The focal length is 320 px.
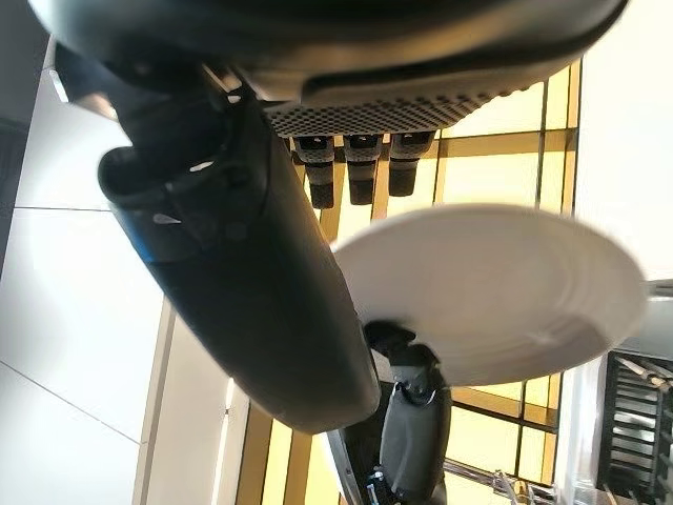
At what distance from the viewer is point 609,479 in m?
0.494

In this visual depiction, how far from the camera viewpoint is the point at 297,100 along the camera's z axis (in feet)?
0.190

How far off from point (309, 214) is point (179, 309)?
3.2cm

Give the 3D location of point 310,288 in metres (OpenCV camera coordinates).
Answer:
(-0.005, 0.005, 0.065)

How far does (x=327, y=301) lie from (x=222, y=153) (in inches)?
1.43

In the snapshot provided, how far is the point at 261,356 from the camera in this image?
2.68 inches

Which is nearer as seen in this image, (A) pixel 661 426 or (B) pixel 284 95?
(B) pixel 284 95

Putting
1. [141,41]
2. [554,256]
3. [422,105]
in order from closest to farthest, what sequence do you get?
[141,41], [422,105], [554,256]

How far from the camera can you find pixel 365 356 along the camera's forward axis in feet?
0.292

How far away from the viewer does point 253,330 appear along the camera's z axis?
0.210 ft

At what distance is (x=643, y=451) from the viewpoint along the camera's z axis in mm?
474

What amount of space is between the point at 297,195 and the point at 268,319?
0.082ft

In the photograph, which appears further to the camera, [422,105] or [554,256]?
[554,256]

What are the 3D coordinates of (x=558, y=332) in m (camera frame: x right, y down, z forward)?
(0.149, 0.046, 0.212)

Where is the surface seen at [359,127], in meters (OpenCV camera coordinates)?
(0.006, -0.036, 0.084)

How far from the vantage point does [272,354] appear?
68mm

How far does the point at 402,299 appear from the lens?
207 millimetres

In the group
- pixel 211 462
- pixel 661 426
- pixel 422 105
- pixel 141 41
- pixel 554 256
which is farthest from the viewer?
pixel 211 462

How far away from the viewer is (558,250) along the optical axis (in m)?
0.176

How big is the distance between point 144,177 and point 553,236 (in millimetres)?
189

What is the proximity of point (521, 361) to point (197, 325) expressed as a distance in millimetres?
240

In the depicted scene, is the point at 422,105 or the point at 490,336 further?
the point at 490,336
